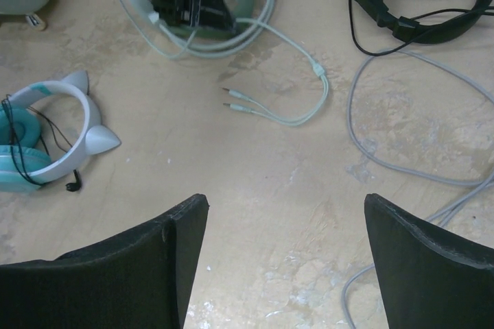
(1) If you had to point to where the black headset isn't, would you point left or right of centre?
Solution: left
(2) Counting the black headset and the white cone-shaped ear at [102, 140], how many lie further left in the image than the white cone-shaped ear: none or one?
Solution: none
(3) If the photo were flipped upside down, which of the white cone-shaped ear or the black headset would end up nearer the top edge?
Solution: the white cone-shaped ear
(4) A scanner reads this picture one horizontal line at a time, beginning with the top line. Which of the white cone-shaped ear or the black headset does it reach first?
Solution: the black headset
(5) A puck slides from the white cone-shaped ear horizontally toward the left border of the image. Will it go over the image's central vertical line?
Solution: no
